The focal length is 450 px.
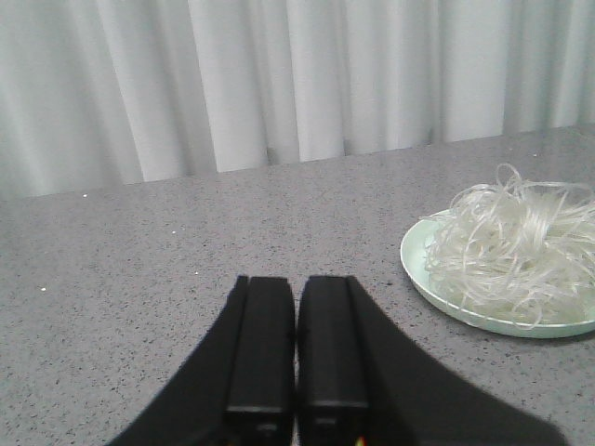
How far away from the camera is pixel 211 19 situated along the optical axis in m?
0.620

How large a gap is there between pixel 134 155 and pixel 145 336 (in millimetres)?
413

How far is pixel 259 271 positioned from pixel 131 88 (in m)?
0.366

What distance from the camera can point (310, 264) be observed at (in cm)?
44.6

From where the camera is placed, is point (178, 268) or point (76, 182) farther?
point (76, 182)

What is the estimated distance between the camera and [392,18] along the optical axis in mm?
632

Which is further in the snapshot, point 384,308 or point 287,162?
point 287,162

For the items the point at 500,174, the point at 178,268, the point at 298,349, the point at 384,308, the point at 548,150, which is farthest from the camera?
the point at 548,150

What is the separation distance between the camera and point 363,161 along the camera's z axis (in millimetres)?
683

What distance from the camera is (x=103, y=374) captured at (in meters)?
0.344

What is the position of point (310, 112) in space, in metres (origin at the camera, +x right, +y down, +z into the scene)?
(0.018, -0.134, 0.684)

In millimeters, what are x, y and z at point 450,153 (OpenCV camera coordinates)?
(221, -71, 665)

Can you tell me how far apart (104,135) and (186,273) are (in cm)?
36.6

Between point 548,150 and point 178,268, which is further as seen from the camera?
point 548,150

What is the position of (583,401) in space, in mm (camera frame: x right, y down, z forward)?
(172, 120, 276)

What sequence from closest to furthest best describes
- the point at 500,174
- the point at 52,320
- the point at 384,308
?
the point at 384,308, the point at 52,320, the point at 500,174

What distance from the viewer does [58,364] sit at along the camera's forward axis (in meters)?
0.361

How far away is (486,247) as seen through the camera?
1.094 ft

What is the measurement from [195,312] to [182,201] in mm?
257

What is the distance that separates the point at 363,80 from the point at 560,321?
471 mm

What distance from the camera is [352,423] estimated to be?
0.251ft

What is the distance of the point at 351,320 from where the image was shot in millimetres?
97

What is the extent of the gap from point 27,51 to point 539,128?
76.9 centimetres
